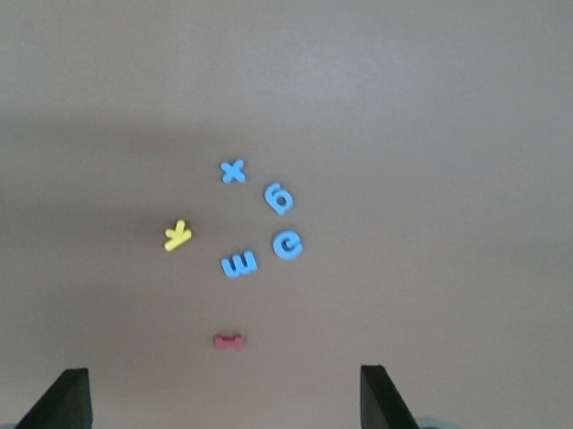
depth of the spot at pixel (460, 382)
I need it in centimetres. ~58.8cm
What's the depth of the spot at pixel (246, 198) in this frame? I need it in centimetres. ~51.0cm
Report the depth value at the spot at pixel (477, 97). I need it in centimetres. ~50.6cm
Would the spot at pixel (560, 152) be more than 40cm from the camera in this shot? Yes
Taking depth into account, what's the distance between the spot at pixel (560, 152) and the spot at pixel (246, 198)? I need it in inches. ~13.9in
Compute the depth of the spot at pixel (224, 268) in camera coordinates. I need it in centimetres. ~52.3cm
